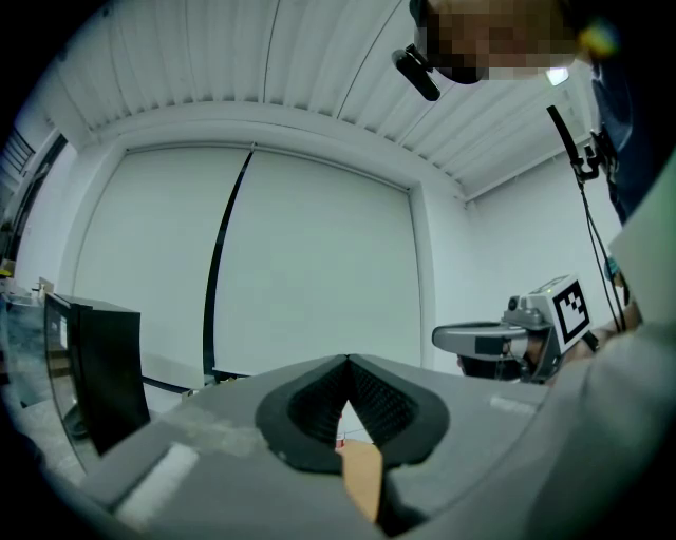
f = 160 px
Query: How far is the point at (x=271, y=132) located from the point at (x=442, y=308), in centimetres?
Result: Close to 219.6 cm.
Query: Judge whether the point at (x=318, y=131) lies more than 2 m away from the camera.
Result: no
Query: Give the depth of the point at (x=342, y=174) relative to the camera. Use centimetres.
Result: 142.5 cm from the camera.
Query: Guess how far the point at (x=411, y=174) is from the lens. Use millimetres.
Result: The point at (x=411, y=174) sits about 1469 mm away.
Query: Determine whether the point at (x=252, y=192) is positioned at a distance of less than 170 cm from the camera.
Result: yes
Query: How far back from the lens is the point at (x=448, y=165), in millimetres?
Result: 1541 mm from the camera.
